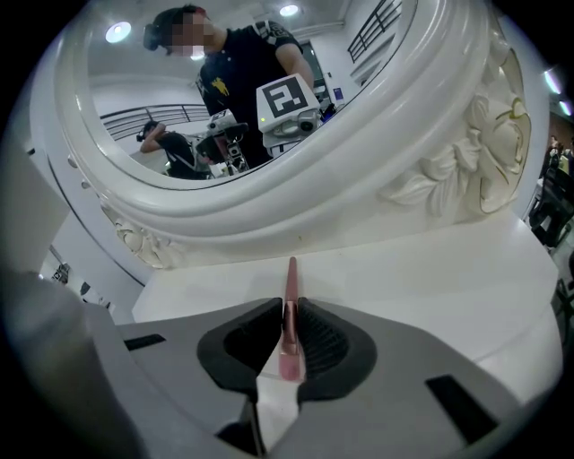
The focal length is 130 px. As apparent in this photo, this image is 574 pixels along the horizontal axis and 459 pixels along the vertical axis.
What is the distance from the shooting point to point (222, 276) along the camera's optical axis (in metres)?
0.174

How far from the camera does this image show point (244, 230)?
0.373 ft

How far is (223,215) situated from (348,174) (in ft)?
0.316

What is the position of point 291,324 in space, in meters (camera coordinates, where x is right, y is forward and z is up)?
(0.000, 0.103, -0.080)

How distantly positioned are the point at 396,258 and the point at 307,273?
0.091 metres

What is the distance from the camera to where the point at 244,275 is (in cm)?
16.3

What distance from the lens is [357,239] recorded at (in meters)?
0.133

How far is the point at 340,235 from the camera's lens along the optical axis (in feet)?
0.433

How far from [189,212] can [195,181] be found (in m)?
0.060

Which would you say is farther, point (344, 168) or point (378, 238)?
point (378, 238)

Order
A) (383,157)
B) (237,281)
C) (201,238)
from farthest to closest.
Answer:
(237,281) → (201,238) → (383,157)

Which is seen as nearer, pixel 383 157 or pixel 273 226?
pixel 383 157

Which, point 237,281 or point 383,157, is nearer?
point 383,157

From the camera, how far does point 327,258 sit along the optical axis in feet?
0.461

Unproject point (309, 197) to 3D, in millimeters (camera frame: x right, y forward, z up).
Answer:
(12, 88, 22)

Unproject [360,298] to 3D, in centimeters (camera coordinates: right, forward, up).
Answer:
(5.7, 10.0, -5.6)

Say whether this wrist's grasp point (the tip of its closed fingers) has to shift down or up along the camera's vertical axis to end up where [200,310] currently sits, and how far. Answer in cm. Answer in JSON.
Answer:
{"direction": "down", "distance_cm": 4.9}

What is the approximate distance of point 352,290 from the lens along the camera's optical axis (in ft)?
0.352

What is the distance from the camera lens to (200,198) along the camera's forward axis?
109 millimetres

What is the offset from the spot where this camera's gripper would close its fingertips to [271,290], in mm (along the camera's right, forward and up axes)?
(-14, 29, -9)

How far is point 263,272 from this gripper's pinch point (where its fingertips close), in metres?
0.057

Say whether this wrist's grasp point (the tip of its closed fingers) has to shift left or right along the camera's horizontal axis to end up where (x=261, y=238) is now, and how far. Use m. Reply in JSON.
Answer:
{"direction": "left", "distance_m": 0.020}

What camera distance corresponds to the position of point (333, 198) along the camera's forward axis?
0.088m

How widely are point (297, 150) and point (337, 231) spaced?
0.084 metres

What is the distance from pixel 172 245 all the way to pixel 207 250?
7.1 cm

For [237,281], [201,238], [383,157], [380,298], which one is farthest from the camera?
[237,281]
